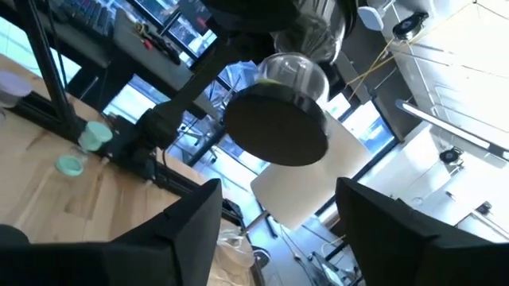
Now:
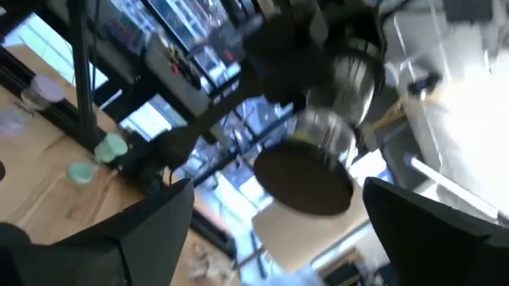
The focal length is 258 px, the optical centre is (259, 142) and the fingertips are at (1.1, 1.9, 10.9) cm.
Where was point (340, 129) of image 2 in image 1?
[310, 68]
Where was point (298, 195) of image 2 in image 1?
[273, 147]
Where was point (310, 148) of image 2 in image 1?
[279, 90]
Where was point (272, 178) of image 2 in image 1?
[244, 132]
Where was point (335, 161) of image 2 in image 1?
[308, 101]
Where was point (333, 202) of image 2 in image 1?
[314, 149]
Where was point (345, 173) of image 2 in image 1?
[320, 111]
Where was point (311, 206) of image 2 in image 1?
[292, 158]
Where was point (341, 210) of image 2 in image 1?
[320, 157]
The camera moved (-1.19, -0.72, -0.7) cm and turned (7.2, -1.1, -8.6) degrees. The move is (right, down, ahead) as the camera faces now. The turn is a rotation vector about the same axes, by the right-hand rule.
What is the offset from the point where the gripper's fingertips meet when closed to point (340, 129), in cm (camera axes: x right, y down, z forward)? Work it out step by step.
Match in image 1: (310, 68)
Lens distortion: small
Corrected for the turn = (310, 68) rotated by (-7.2, 1.1, 8.6) degrees = (322, 110)
Shift in y = 110 - 129 = -19 px
Pixels from centre = 110 - 142 = -32 px
Depth = (focal length * move down - pixels from centre * move ahead) / shift = (258 * (-0.72) - (-32) * (-0.7)) / (-19) = (-185.76 - 22.4) / (-19) = -208.16 / (-19) = 11.0 cm
Right of the camera = (x - centre x) * depth / focal length = (340 - 259) * 11.0 / 258 = 3.5 cm
Down from the camera = (y - centre y) * depth / focal length = (129 - 142) * 11.0 / 258 = -0.6 cm
Offset = (right, down, depth) - fingertips = (3.5, -0.6, 11.0) - (1.1, 1.9, 10.9) = (2.4, -2.5, 0.1) cm
Between the fingers? no
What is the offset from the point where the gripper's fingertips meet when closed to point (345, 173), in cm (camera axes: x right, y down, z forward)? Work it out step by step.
Match in image 1: (320, 111)
Lens distortion: small
Corrected for the turn = (320, 111) rotated by (-7.2, 1.1, 8.6) degrees = (326, 153)
Shift in y = 153 - 173 = -20 px
Pixels from centre = 153 - 142 = 11 px
Depth = (focal length * move down - pixels from centre * move ahead) / shift = (258 * (-0.72) - 11 * (-0.7)) / (-20) = (-185.76 - (-7.7)) / (-20) = -178.06 / (-20) = 8.9 cm
Right of the camera = (x - centre x) * depth / focal length = (345 - 259) * 8.9 / 258 = 3.0 cm
Down from the camera = (y - centre y) * depth / focal length = (173 - 142) * 8.9 / 258 = 1.1 cm
Offset = (right, down, depth) - fingertips = (3.0, 1.1, 8.9) - (1.1, 1.9, 10.9) = (1.9, -0.8, -2.0) cm
Between the fingers? maybe
